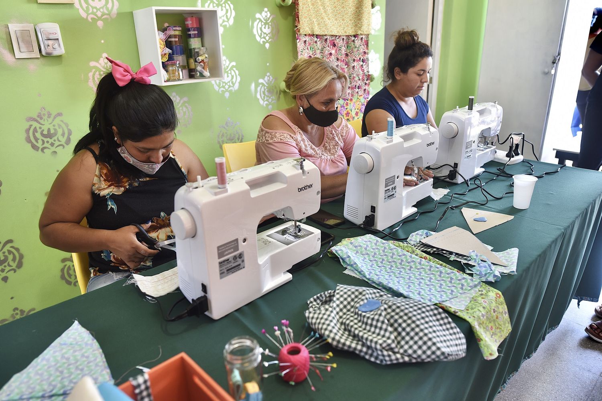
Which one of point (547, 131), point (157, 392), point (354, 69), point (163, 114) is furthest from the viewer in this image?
point (547, 131)

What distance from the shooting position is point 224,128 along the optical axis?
8.47ft

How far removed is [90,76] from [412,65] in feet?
5.60

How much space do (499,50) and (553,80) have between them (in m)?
0.60

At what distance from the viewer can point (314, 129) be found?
201cm

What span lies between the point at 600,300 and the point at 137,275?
257cm

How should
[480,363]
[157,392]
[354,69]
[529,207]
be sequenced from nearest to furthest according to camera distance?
[157,392]
[480,363]
[529,207]
[354,69]

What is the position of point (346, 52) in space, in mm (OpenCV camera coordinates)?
(369, -1201, 3168)

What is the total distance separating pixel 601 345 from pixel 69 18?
3102mm

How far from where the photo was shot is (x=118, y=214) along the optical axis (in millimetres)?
1421

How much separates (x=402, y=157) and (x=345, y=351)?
32.7 inches

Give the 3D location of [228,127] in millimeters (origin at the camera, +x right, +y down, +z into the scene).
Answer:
(-479, -485, 2604)

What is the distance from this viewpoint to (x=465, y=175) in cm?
193

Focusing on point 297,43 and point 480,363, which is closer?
point 480,363

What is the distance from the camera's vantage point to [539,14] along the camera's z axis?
11.8ft

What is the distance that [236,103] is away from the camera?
261 centimetres

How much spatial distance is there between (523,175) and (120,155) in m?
1.69

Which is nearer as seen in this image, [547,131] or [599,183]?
[599,183]

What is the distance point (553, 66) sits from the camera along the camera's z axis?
3.62 meters

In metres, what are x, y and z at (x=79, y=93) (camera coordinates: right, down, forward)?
(-1.12, -0.54, 1.98)

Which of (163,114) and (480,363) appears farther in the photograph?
(163,114)

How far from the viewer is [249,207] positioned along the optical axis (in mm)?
1013

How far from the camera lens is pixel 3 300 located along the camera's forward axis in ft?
6.45
